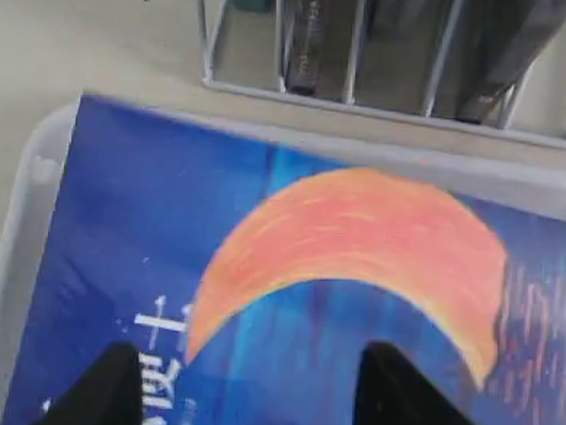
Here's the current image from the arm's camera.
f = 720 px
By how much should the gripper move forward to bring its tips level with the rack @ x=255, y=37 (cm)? 22.8 cm from the fingertips.
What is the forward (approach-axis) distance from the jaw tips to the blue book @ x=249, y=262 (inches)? The blue book @ x=249, y=262: 3.9 in.
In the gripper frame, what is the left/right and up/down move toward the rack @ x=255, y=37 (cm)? It's 0.3 cm right and 2.9 cm up.
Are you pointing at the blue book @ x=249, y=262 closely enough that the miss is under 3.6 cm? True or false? True.
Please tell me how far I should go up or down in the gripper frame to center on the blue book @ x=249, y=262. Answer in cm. It's 2.2 cm down.
